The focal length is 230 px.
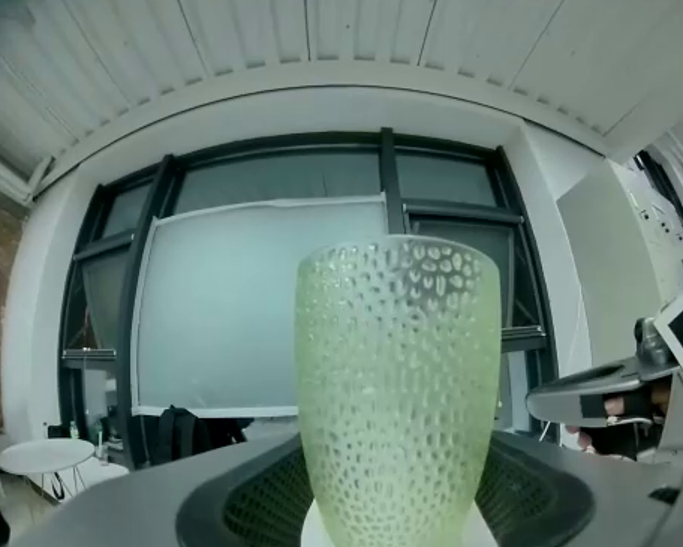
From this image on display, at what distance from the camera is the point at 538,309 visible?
3.404 ft

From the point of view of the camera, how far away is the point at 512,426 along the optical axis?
3.629 feet

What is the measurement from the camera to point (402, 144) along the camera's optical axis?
1578 millimetres

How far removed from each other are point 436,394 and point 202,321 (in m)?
1.426

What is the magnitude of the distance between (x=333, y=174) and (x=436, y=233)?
2.637 ft

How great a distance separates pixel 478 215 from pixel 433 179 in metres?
0.468

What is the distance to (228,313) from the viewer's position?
1210mm

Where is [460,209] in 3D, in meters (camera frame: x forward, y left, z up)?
(1.268, -0.704, 0.421)

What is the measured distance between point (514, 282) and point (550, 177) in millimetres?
748

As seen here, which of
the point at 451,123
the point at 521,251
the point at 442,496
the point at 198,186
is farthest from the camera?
the point at 198,186

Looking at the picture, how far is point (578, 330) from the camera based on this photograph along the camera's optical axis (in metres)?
0.740

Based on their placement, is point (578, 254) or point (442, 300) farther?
point (578, 254)

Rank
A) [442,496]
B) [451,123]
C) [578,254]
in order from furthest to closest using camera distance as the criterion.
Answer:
[451,123]
[578,254]
[442,496]

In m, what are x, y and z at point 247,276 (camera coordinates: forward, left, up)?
(1.276, 0.523, -0.006)

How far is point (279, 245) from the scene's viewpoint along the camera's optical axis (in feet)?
4.365

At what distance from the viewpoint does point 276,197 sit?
4.991 feet

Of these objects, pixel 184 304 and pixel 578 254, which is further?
pixel 184 304

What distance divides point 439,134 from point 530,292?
1310 mm

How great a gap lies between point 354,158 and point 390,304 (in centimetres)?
178.6

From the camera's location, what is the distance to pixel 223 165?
66.03 inches

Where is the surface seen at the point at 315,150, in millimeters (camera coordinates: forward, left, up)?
(1643, 211, 898)

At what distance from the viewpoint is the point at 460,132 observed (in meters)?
1.460
